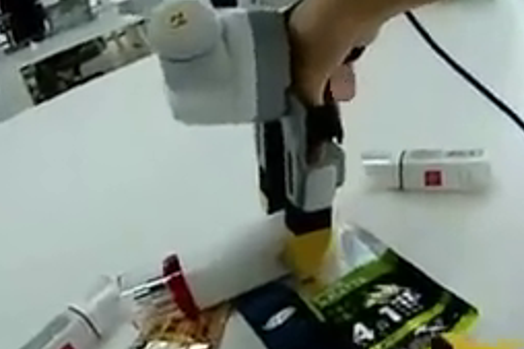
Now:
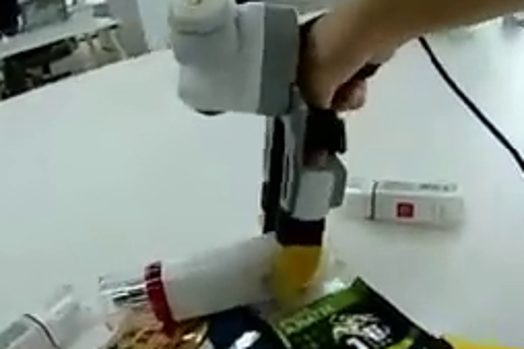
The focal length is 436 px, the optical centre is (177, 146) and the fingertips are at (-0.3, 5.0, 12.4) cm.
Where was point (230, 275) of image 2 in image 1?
[248, 261]
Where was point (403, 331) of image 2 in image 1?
[434, 297]
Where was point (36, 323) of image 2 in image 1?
[78, 314]
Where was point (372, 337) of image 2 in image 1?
[404, 305]
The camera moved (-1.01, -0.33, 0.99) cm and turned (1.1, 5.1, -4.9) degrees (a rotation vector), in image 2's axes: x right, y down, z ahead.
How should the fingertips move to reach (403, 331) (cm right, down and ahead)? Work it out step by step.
Match in image 1: (434, 297)
Lens distortion: too large to triangulate
Depth by eye: about 23.1 cm
Right of the camera: about 14.3 cm
Down from the camera: about 11.7 cm
Offset = (right, down, depth) - fingertips = (14.3, 11.7, 23.1) - (-0.3, 5.0, 12.4) = (14.6, 6.7, 10.7) cm
Between the fingers? no
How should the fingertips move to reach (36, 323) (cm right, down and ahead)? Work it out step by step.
Match in image 1: (78, 314)
Lens distortion: too large to triangulate
Depth by eye: about 28.0 cm
Right of the camera: about -10.0 cm
Down from the camera: about 12.6 cm
Offset = (right, down, depth) - fingertips = (-10.0, 12.6, 28.0) - (-0.3, 5.0, 12.4) = (-9.7, 7.6, 15.6) cm
Between the fingers? no
